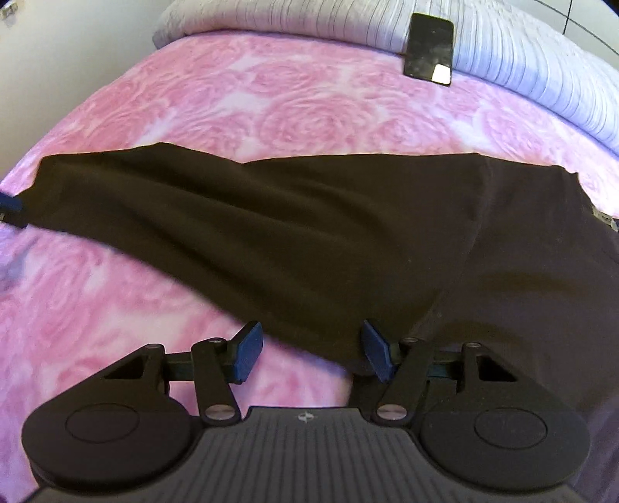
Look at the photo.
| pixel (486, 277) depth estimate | 137 millimetres |
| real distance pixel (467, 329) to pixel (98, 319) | 209 millimetres |
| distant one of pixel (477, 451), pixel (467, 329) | pixel (467, 329) |
